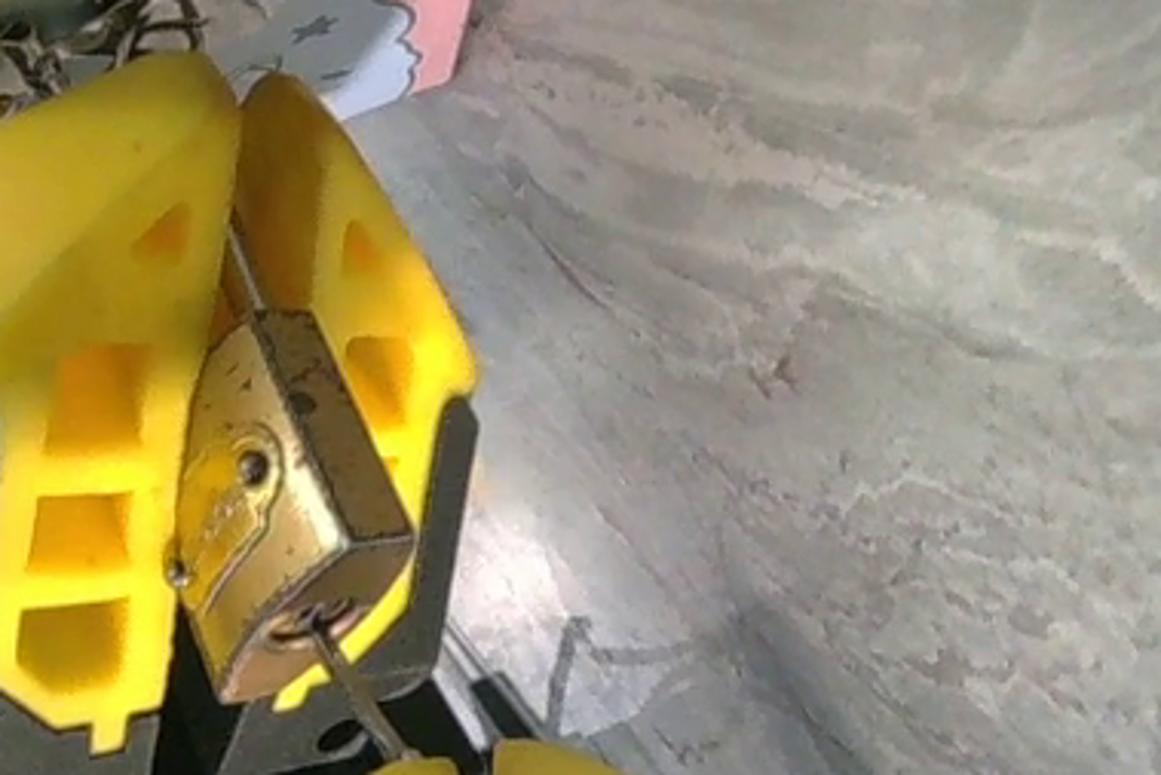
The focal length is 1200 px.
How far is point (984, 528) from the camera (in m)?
0.108
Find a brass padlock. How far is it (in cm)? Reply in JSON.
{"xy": [295, 534], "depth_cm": 9.3}
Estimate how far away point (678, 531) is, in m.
0.195
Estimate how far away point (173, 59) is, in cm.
10.4
